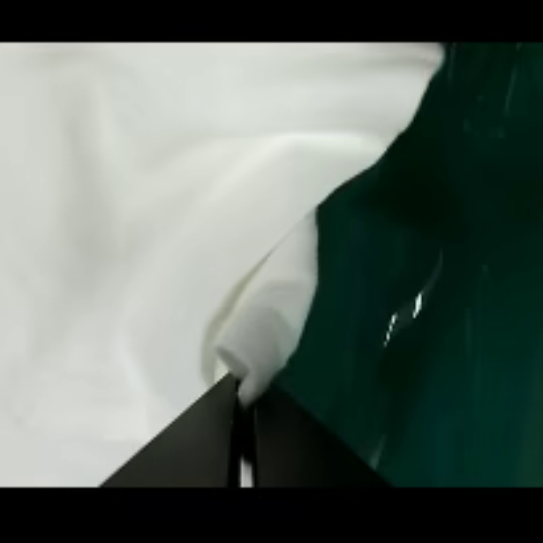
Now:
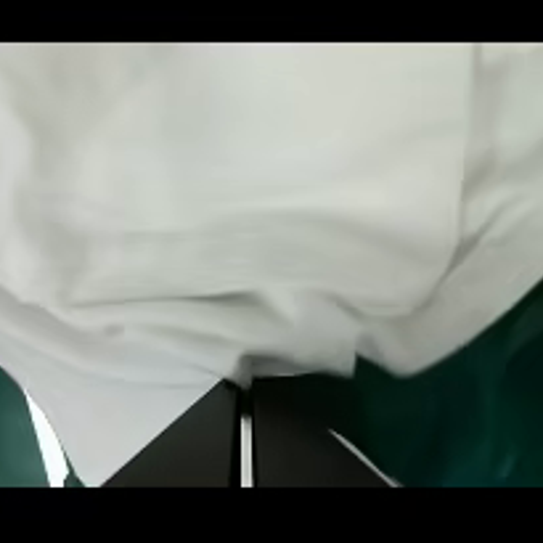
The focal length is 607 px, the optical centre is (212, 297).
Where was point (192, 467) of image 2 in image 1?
on the gripper
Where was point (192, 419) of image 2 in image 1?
on the gripper
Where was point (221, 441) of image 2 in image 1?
on the gripper
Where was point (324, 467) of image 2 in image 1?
on the gripper
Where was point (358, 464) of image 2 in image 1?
on the gripper
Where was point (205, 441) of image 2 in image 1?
on the gripper
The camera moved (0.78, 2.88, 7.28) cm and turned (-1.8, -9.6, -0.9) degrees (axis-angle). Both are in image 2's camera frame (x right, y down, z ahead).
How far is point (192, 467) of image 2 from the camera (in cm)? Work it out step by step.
In image 1: it moves with the camera, so can't triangulate
Estimated depth ≈ 11.1 cm
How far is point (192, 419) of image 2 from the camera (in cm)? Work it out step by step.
In image 1: it moves with the camera, so can't triangulate
Estimated depth ≈ 13.3 cm
